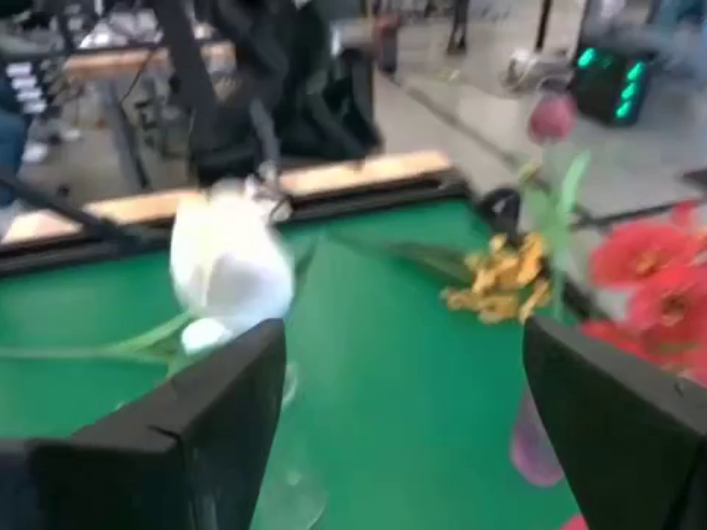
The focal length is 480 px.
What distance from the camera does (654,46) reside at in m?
3.008

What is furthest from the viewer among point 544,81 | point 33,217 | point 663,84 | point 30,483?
point 544,81

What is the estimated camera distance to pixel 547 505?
375 mm

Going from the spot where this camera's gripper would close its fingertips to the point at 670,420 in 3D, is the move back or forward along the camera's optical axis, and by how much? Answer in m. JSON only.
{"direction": "back", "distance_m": 0.045}

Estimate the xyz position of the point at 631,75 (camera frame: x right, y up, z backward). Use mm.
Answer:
(1786, 1218, -3066)

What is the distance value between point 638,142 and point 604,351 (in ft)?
11.512

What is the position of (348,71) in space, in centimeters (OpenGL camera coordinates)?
(-0.5, 17.9, -44.0)

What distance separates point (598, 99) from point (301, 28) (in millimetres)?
3490

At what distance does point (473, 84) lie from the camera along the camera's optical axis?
4082mm

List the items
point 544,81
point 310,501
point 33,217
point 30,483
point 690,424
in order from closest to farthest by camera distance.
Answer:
point 30,483, point 690,424, point 310,501, point 33,217, point 544,81

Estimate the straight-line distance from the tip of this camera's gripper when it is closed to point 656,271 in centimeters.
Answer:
12.1

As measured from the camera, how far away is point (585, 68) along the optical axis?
3.374 m

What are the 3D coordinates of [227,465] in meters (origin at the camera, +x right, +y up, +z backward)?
(-0.020, -0.031, -0.074)

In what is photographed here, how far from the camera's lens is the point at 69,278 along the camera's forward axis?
2.075ft

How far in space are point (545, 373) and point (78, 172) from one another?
3.223 metres

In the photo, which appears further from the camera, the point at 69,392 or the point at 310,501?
the point at 69,392

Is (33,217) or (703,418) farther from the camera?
(33,217)

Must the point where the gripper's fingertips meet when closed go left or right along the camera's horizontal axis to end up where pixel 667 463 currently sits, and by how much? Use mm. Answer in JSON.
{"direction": "right", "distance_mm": 33}

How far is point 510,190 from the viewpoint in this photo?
2.397 feet

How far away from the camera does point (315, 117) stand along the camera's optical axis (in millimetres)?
423

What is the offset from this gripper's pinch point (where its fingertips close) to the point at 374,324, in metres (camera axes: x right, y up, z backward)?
(0.015, -0.050, -0.439)

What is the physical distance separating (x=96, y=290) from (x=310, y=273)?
0.275 meters

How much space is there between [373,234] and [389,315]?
0.174 meters

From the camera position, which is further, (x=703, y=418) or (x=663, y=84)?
(x=663, y=84)

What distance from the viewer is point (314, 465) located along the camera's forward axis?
0.409 meters

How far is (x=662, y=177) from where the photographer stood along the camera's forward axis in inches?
103.38

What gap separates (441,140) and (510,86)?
4.079ft
